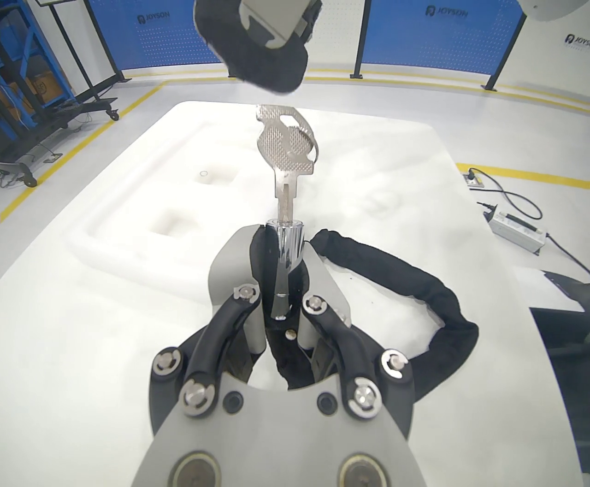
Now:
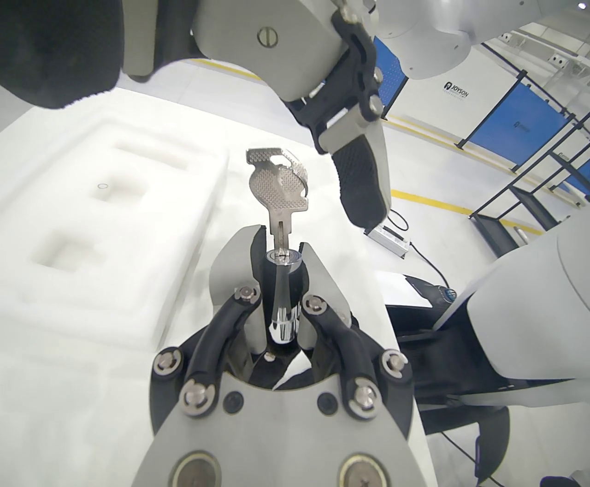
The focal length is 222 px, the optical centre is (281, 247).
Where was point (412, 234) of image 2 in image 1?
[548, 223]
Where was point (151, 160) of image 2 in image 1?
[241, 149]
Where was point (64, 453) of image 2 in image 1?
hidden
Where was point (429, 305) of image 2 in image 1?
[581, 309]
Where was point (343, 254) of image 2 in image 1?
[455, 229]
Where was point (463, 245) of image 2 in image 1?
out of view
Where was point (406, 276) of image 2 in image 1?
[549, 274]
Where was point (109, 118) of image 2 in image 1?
[207, 121]
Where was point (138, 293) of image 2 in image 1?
hidden
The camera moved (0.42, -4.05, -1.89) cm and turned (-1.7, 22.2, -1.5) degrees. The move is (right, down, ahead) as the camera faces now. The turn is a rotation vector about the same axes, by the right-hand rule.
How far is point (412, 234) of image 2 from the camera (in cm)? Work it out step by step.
Match in image 1: (548, 223)
Lens distortion: too large to triangulate
Depth ≈ 150.1 cm
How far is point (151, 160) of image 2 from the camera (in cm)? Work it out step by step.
Match in image 1: (241, 149)
Lens distortion: small
Without the rotation = (241, 149) rotated by (1.7, -22.2, 1.5) degrees = (142, 122)
Parallax in y = 122 − 160 = -38 px
Pixels from centre = 122 − 247 = -125 px
Depth = (focal length × move down − pixels from centre × move ahead) ÷ parallax = (222 × (-4.05) − (-125) × (-1.89)) ÷ (-38) = (-899.1 − 236.25) ÷ (-38) = -1135.35 ÷ (-38) = 29.9 cm
